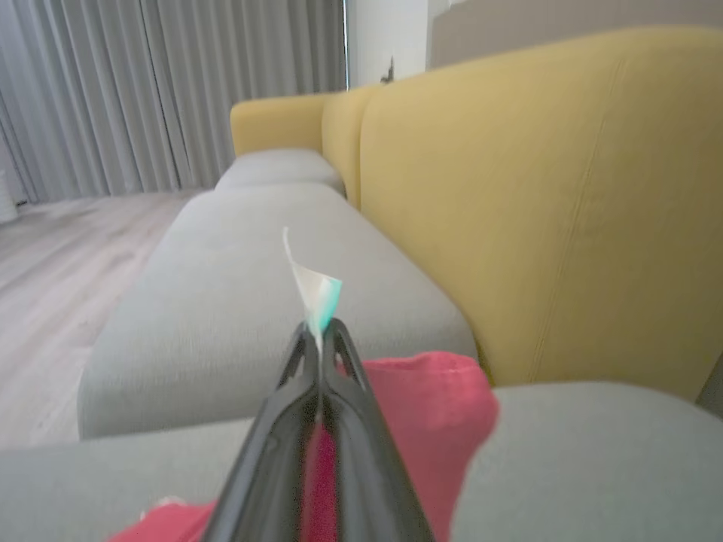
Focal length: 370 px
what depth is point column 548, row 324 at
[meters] Point column 548, row 324 sits about 0.473 m away.
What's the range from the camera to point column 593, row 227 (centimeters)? Estimated at 41.9 cm.
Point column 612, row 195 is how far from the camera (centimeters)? 40.6 cm.
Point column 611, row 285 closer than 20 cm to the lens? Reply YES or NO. NO
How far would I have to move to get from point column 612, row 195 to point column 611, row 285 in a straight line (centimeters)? Looks like 10.2 cm.
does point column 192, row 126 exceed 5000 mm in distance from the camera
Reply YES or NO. NO
